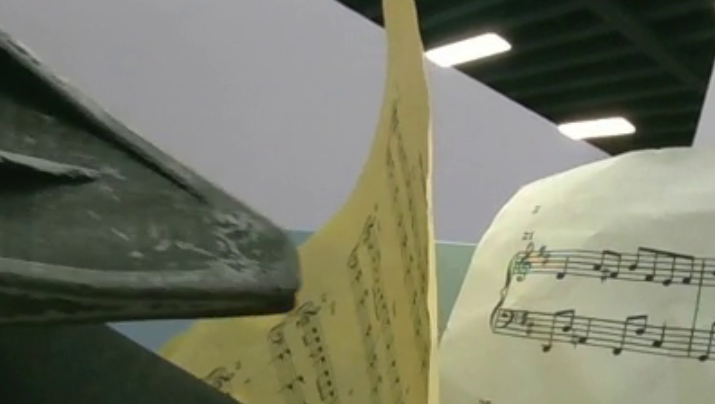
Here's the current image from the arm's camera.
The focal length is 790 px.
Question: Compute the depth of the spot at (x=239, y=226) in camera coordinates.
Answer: 12.9 centimeters.

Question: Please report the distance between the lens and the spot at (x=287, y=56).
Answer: 64.2 centimeters.

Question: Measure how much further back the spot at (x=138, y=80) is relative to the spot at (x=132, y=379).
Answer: 39.2 centimeters.

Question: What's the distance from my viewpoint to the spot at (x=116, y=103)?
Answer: 57.3 centimeters.

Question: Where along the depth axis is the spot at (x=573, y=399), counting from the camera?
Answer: 20.0 centimeters.

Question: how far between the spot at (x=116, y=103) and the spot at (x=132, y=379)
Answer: 41.2 centimeters.

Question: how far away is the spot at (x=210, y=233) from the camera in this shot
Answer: 12.7 centimeters.

